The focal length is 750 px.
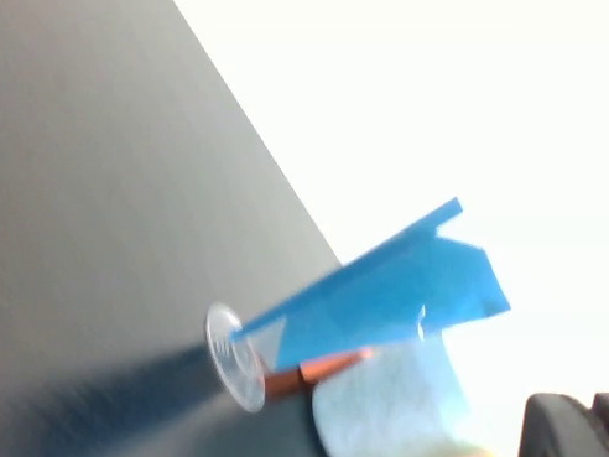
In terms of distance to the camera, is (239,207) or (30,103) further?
(239,207)

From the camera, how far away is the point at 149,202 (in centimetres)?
35.4

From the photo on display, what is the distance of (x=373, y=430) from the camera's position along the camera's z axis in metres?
0.415

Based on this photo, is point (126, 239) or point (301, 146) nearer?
point (126, 239)

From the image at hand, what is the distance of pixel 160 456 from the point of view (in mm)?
258

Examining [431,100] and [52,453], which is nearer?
[52,453]

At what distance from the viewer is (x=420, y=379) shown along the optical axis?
40.0cm

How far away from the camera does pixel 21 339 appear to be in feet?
0.713

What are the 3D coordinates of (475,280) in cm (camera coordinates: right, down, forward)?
(7.0, 2.1, 30.6)

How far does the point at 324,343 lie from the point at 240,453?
0.060 m

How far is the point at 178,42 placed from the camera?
0.548 meters

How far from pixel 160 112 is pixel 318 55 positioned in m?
0.226

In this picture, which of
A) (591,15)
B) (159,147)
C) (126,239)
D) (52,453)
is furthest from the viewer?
(591,15)

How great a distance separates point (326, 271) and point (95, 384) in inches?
16.41

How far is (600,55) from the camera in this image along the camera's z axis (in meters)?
0.600

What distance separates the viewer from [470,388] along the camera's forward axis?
1.332 ft

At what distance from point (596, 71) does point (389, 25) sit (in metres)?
0.166

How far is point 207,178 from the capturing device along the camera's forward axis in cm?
45.9

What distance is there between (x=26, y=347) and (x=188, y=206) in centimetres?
19.1

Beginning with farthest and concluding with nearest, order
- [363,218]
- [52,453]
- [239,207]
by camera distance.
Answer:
[363,218]
[239,207]
[52,453]

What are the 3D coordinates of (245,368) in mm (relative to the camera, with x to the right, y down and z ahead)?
(-28, 67, 355)

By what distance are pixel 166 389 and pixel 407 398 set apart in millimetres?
163

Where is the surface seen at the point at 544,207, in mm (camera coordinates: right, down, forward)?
(207, -18, 657)
